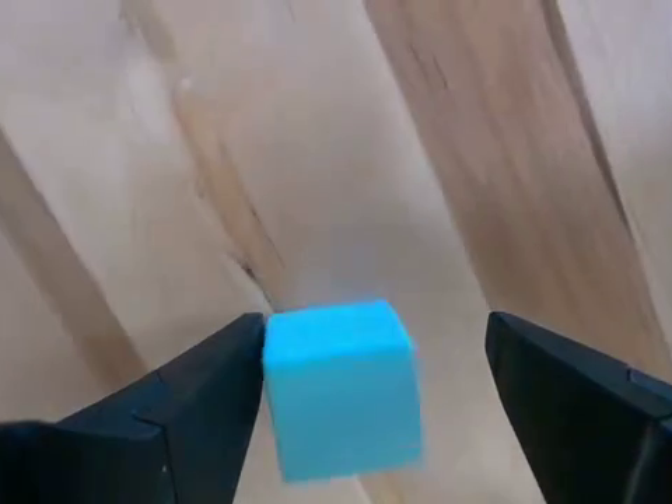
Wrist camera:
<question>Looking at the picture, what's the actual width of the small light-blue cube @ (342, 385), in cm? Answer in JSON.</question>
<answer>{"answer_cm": 3.1}</answer>
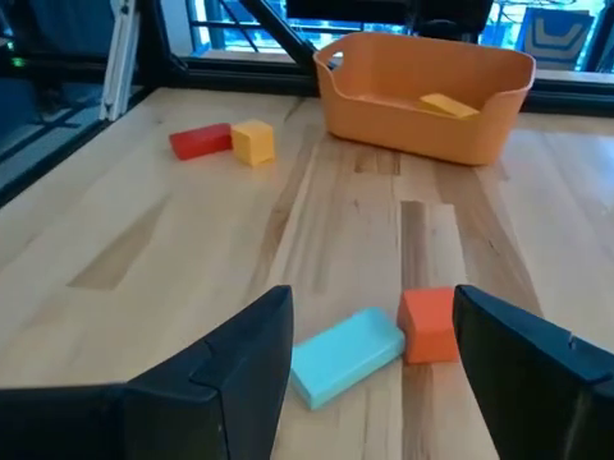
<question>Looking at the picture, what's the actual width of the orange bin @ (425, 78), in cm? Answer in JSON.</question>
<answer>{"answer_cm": 18.7}</answer>
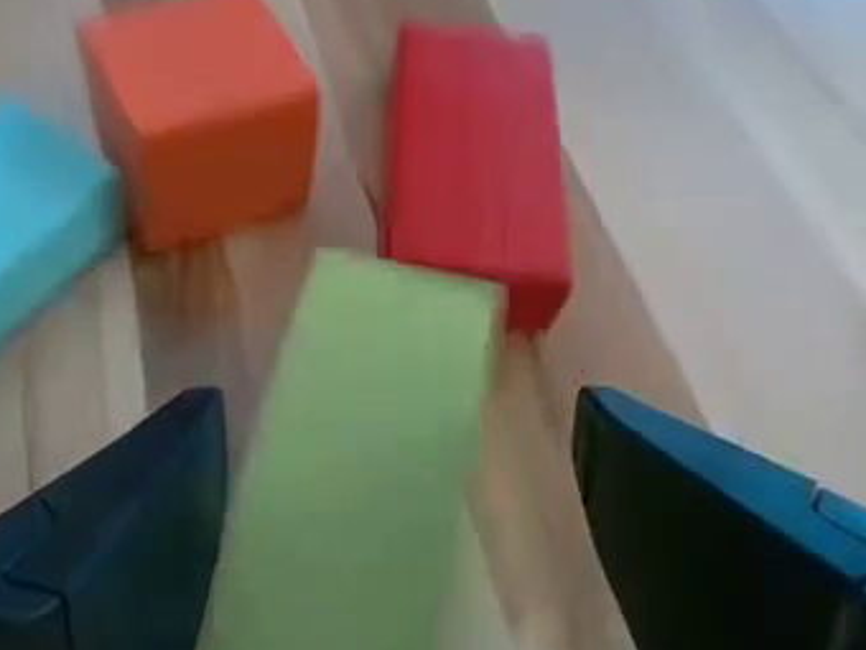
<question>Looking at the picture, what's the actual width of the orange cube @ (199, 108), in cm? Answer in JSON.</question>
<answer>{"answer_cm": 3.6}</answer>
